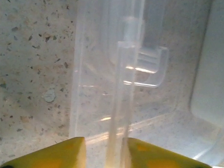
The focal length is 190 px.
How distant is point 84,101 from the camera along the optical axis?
0.407 feet

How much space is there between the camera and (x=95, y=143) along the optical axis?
5.57 inches

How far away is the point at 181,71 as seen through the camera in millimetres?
200

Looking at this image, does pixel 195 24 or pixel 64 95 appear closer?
pixel 64 95

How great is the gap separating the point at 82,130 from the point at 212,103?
16.0 cm

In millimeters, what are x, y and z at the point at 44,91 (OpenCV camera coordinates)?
(-38, 4, 104)

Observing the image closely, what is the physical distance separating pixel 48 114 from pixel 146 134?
0.109 m

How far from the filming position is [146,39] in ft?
0.491

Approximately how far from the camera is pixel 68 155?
71mm

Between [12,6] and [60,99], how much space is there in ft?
0.183

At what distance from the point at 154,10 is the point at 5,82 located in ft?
0.384

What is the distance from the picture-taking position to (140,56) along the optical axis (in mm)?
149

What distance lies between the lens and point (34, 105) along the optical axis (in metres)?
0.102

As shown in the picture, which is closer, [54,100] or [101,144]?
[54,100]

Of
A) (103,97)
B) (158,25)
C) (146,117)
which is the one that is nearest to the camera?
(103,97)

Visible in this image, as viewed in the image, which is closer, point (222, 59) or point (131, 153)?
point (131, 153)

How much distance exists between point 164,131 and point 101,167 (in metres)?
0.086

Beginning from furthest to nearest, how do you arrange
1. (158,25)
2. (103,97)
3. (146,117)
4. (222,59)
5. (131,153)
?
(222,59)
(146,117)
(158,25)
(103,97)
(131,153)

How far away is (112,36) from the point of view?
0.410ft

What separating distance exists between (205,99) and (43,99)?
0.188m

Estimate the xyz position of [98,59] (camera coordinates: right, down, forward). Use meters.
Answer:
(-0.009, -0.016, 0.123)

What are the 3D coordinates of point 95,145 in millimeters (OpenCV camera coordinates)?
(-13, 46, 142)

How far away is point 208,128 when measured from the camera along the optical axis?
1.009ft
